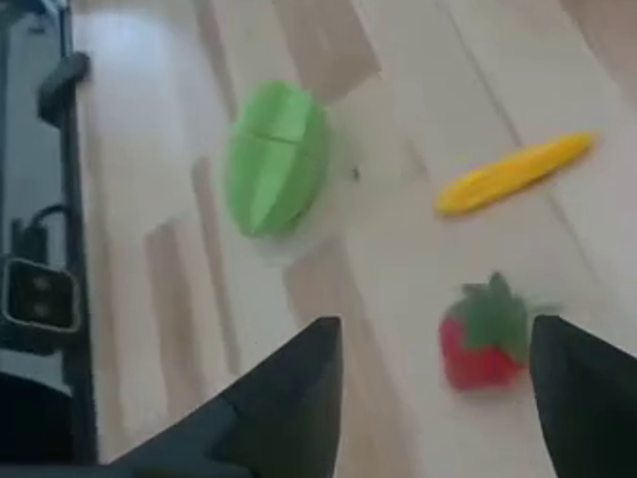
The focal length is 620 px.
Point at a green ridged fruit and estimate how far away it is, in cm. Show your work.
Position in the image: (273, 155)
Edge pixels: (272, 236), (280, 79)
Apparent span = √((280 - 272)² + (236 - 79)²) = 157 px
Actual span ≈ 7.7 cm
Distance = focal length · actual span / apparent span = 620 · 7.7 / 157 = 30.4 cm
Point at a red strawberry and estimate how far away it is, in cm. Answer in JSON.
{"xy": [484, 344], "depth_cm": 21.2}
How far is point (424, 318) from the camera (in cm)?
25.9
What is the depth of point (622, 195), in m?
0.233
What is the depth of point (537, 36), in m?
0.276
